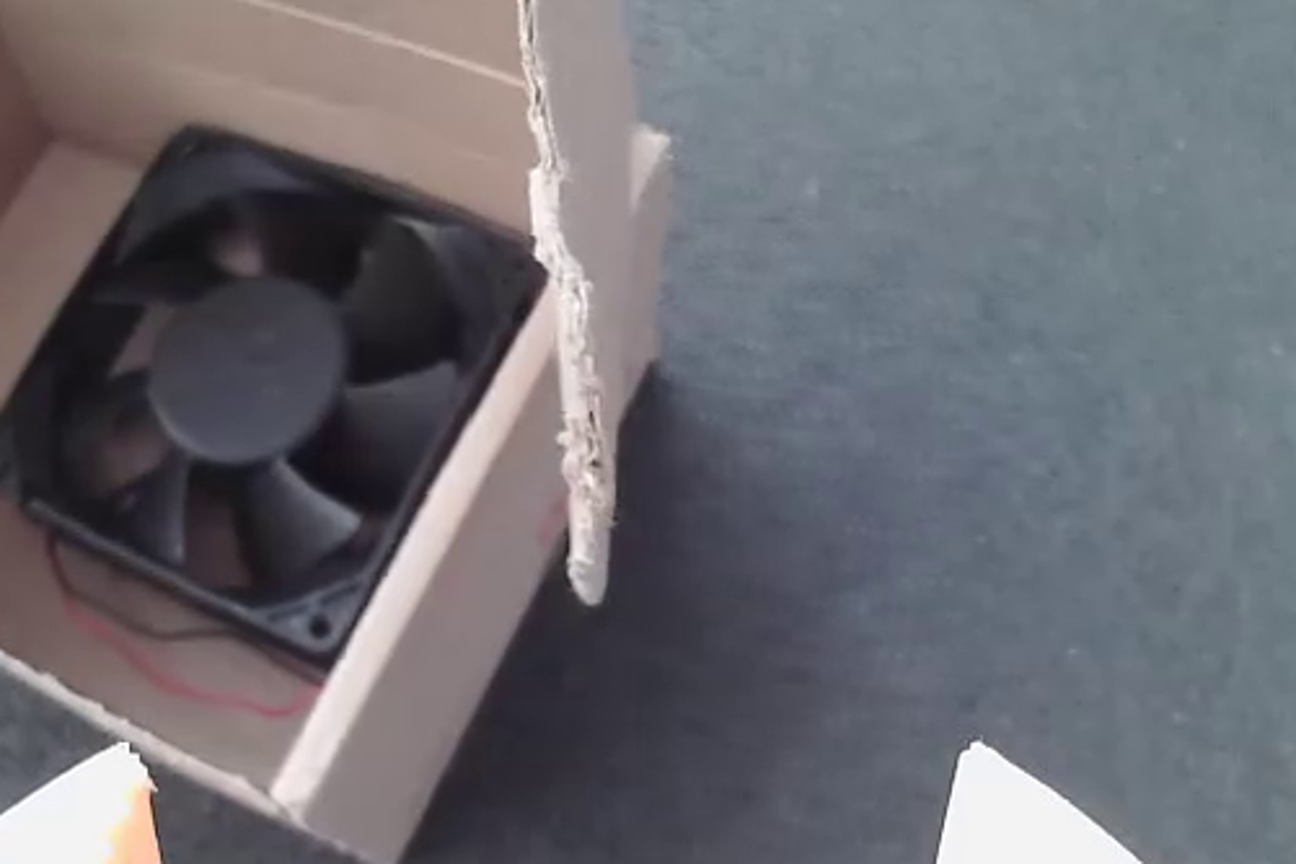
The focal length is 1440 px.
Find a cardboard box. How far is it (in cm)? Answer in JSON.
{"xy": [14, 63], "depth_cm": 30.2}
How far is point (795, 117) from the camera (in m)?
0.332
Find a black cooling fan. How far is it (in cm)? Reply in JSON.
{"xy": [234, 417], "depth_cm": 27.8}
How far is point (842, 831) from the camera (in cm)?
28.0
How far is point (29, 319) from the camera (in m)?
0.326
